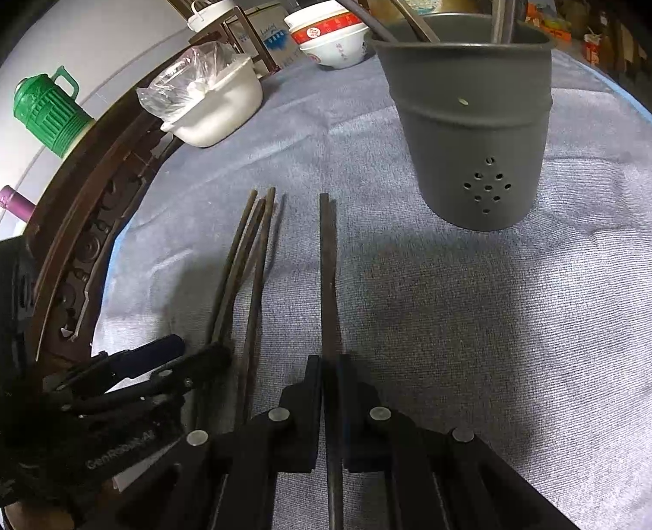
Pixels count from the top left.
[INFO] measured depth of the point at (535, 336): 4 inches
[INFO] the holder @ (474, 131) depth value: 3 inches
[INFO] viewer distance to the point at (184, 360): 5 inches
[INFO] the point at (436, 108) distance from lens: 3 inches
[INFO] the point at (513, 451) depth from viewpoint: 3 inches
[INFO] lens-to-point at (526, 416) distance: 3 inches
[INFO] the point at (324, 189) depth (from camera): 8 inches
